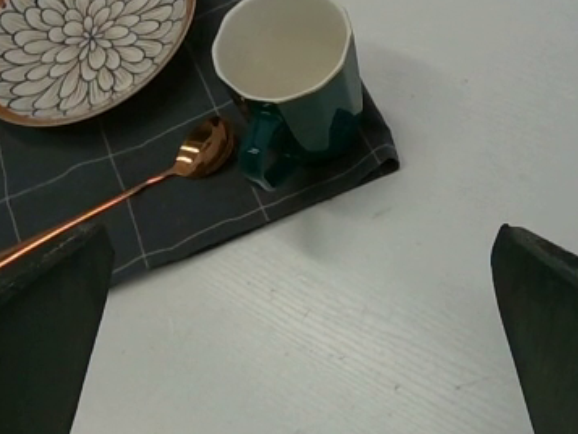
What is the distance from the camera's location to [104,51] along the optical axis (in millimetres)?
525

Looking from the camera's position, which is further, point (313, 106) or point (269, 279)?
point (269, 279)

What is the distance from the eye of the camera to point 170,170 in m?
0.47

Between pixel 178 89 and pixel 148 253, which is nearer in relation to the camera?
pixel 148 253

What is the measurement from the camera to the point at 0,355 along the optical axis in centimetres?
10.0

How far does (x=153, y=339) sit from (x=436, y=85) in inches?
10.40

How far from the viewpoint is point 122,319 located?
0.44 metres

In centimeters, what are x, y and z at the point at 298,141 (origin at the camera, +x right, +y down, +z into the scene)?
(0.6, -4.7, 39.8)

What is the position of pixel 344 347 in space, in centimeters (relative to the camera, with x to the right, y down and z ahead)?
(3.4, 7.9, 40.1)

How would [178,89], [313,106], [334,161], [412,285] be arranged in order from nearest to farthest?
[313,106] < [412,285] < [334,161] < [178,89]

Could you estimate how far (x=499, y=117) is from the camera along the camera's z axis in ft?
1.43

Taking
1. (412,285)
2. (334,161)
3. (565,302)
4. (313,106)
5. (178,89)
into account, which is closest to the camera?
(565,302)

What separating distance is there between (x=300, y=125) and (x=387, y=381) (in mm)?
160

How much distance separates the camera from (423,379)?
0.38 metres

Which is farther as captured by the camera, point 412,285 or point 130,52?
point 130,52

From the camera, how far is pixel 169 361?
42.1 cm

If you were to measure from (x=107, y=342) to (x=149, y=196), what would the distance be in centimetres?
10.4

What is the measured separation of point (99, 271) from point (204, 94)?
0.36 m

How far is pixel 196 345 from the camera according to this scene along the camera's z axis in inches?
16.60

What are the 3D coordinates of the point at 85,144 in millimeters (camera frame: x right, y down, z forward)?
(-159, -57, 496)

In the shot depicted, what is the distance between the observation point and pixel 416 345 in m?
0.39

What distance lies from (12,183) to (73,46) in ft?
0.42

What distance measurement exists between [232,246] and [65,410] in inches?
12.43
